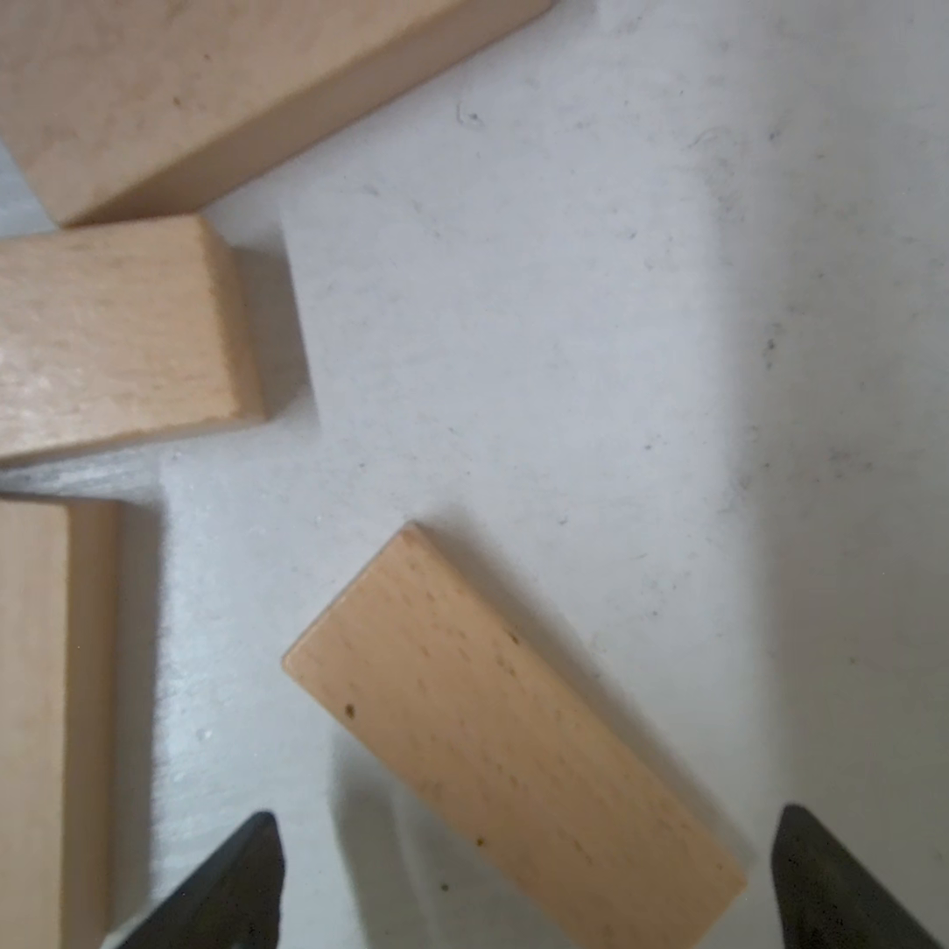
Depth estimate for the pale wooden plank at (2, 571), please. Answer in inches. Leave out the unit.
3.7
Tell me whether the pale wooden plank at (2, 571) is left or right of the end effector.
left
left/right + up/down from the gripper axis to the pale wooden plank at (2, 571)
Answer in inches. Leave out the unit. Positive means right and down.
(-3.2, -1.5)
